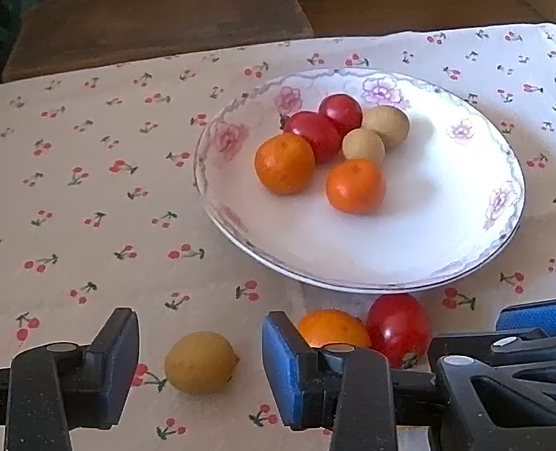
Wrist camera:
distance from camera to pixel (44, 60):
0.44 m
farther-by pixel (64, 330) vs pixel (34, 403):
0.18 m
closer to viewer pixel (541, 414) vs pixel (397, 256):
pixel (541, 414)
depth reading for pixel (129, 33):
0.46 m
pixel (459, 11) camera depth:
1.03 m
